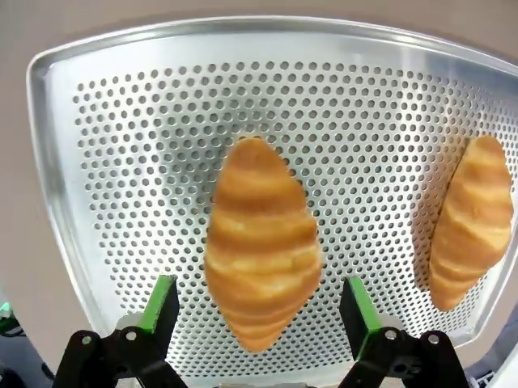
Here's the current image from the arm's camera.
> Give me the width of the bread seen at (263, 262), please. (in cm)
6.2 cm.
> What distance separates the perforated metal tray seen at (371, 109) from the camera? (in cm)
16.3 cm.
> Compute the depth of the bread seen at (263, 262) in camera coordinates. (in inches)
5.7 in.
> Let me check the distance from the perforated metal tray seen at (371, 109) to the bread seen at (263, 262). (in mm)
110 mm.
